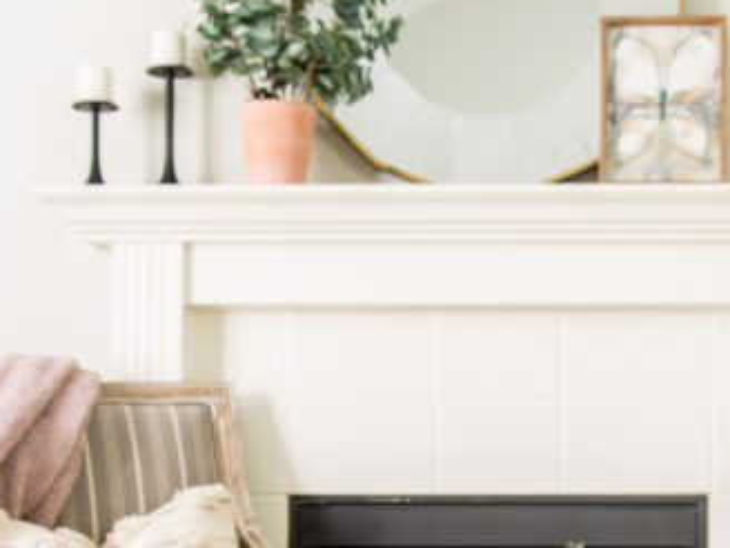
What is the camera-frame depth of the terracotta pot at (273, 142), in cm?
294.1
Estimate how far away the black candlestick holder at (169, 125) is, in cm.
300.4
